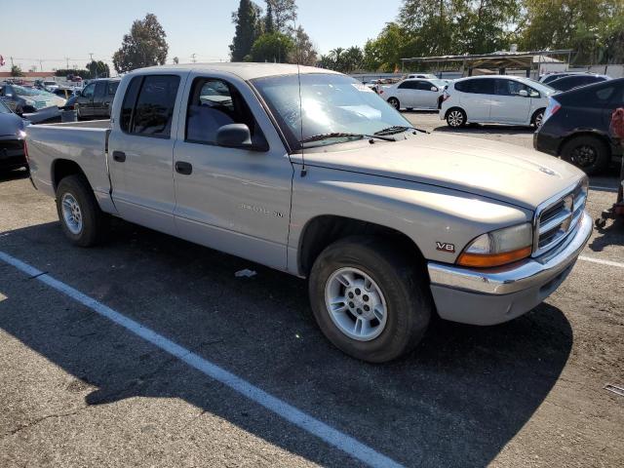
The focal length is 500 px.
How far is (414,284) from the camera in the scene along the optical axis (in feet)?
9.61

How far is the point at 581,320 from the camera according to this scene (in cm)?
372

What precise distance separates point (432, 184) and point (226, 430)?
5.82ft

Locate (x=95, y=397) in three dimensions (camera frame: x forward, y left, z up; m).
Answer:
(2.94, 1.28, -0.96)

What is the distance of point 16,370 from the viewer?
10.6ft

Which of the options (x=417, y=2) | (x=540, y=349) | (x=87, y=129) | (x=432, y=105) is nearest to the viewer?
(x=540, y=349)

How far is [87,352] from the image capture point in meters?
3.43

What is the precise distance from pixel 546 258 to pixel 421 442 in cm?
128

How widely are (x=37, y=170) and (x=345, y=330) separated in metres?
4.54

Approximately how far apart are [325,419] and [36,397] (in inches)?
67.7

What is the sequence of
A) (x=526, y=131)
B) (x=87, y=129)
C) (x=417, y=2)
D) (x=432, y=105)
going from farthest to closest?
1. (x=417, y=2)
2. (x=432, y=105)
3. (x=526, y=131)
4. (x=87, y=129)

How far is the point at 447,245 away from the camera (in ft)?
8.91

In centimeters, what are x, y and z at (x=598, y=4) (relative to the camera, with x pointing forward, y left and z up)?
(6225, -3572, 2866)

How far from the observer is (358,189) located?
304cm

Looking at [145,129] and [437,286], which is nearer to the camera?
[437,286]

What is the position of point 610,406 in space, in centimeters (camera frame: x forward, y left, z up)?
(279, -167, -96)

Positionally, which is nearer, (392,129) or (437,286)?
(437,286)

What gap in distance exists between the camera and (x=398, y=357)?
10.3 feet

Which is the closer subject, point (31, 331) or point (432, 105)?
point (31, 331)

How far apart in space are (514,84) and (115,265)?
46.1 ft

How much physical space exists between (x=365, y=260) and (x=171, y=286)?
221 cm

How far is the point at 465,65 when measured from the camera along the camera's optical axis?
105 feet

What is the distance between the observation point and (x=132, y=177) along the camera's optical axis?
4.60 m
